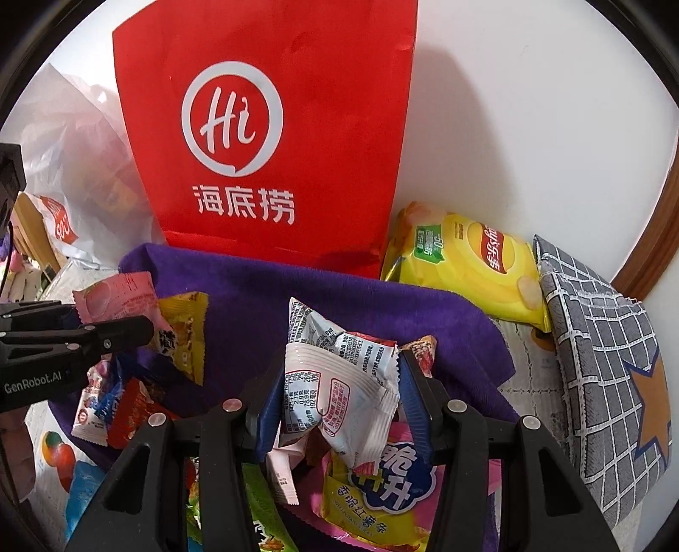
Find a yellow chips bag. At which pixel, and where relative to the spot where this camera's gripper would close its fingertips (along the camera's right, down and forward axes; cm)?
(467, 267), offset (10.7, -5.6, 8.3)

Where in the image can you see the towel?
(301,294)

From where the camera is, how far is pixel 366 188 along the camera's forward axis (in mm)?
151

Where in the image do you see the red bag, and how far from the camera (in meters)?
(262, 127), 0.131 meters

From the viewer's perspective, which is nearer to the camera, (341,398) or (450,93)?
(341,398)

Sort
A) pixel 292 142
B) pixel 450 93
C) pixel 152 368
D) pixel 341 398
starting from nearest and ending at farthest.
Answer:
pixel 341 398 < pixel 292 142 < pixel 152 368 < pixel 450 93

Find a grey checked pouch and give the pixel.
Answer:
(601, 361)

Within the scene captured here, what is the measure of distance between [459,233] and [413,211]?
5.2 centimetres

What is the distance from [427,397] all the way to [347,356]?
0.040 metres

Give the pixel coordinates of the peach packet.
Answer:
[113,292]

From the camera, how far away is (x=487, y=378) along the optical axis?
146 millimetres

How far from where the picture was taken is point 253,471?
0.097m

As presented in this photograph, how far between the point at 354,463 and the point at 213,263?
20.0 cm

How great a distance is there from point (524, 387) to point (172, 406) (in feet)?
0.952

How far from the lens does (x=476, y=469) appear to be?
47 mm

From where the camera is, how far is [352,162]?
0.461 feet

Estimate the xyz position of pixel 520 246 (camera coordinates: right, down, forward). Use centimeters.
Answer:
(19.1, -4.6, 23.7)

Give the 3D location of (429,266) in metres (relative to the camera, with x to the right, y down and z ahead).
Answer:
(0.070, -0.018, 0.208)

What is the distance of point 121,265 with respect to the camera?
0.199 m

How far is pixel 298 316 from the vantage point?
11.0 centimetres

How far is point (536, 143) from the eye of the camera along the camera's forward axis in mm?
197

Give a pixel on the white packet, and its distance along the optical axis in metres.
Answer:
(340, 382), 0.094 metres

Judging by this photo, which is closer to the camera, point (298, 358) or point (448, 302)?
point (298, 358)
